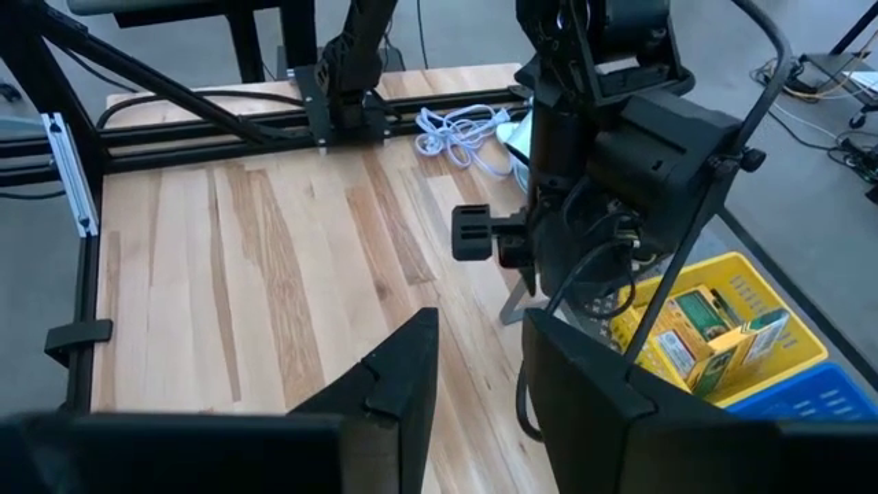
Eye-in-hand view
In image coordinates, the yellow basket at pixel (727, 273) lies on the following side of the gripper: right.
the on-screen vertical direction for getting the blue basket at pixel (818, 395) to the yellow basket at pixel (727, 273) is up
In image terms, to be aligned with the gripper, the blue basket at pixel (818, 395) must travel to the left.
